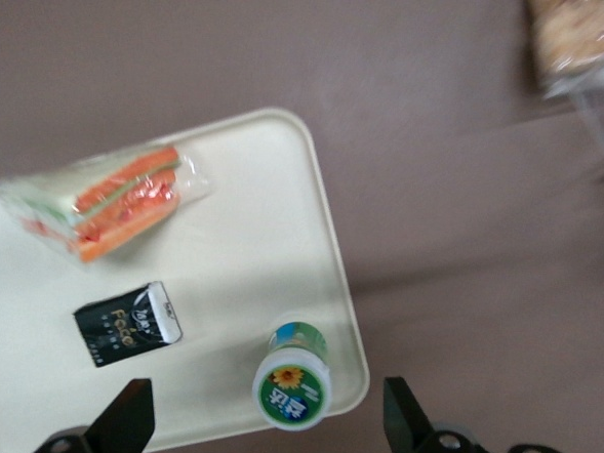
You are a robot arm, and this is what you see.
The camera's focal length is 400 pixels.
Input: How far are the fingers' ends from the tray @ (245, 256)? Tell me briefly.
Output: Roughly 0.20 m.
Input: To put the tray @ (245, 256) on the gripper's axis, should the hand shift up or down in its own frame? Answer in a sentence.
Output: Move up.
